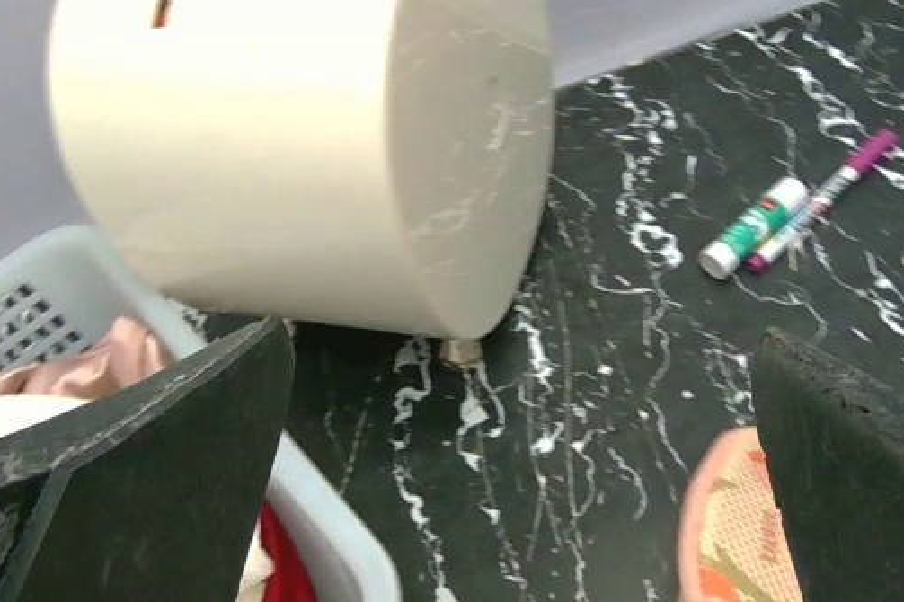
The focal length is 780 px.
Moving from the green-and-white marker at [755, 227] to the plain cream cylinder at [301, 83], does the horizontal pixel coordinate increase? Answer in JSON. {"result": "no"}
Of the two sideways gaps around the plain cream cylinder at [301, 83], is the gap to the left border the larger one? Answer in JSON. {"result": "no"}
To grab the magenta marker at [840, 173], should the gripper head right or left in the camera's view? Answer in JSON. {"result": "right"}
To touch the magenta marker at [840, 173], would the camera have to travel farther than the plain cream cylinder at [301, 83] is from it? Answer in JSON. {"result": "yes"}
